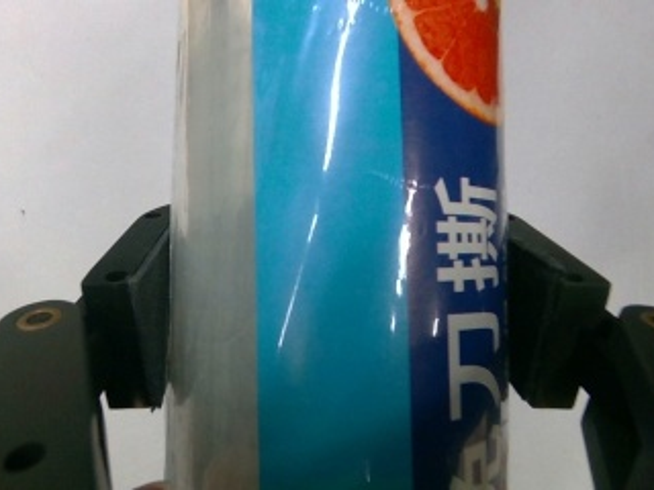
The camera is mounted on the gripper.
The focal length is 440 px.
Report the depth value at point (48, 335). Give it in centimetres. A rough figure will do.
Roughly 6 cm from the viewpoint.

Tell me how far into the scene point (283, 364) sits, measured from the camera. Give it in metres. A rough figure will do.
Point (283, 364) sits about 0.06 m away.

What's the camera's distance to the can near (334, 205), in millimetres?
Approximately 66 mm.

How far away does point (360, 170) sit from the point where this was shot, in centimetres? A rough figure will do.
Maybe 7 cm.

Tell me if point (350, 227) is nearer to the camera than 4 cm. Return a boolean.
false

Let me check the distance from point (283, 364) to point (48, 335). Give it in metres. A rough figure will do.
That's roughly 0.04 m.

